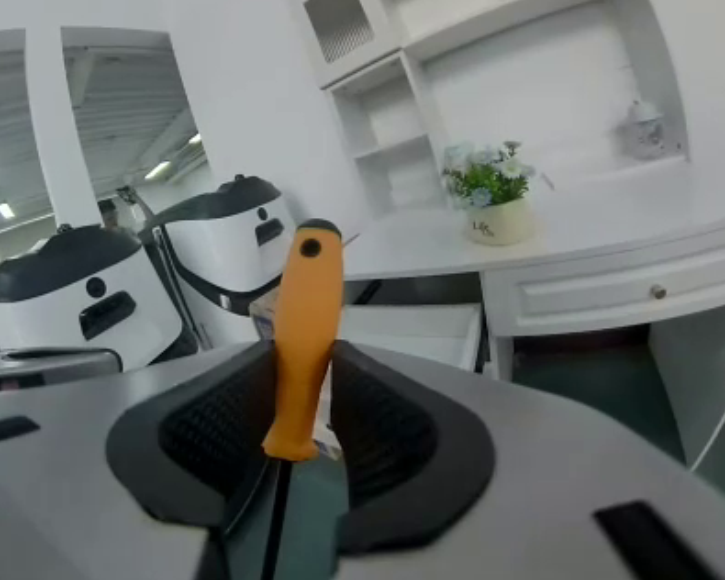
- For pixel (509,0) and pixel (246,191), which is farther from the camera?
= pixel (246,191)
- For pixel (450,112) and pixel (421,35), which is farther from the camera?
= pixel (450,112)
- For pixel (61,122) and pixel (399,390), which is farther from the camera?
= pixel (61,122)
- what is distance of pixel (178,261) to the camera
I need it in metres. Just the number.
= 0.918
- Let me check the distance from pixel (61,122) to pixel (178,261). I need it in metres. Just the number.
= 1.066
